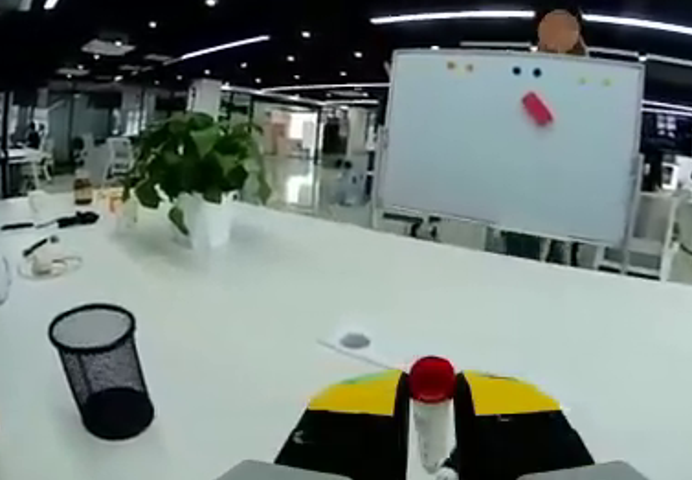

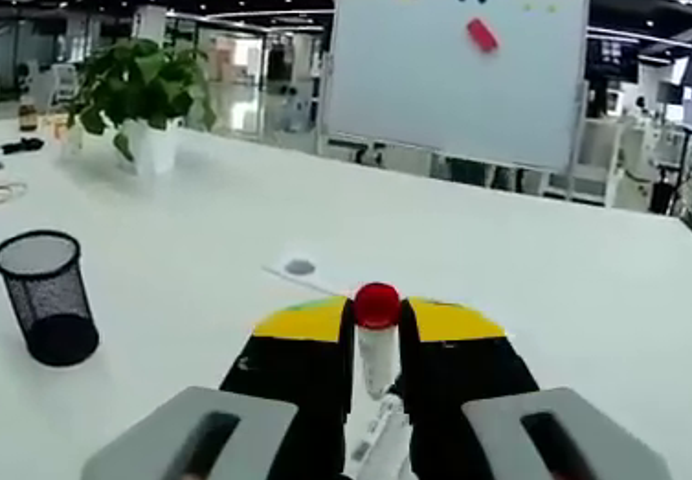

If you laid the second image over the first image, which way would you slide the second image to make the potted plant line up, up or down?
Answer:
Down.
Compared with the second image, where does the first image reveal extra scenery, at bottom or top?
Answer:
Top.
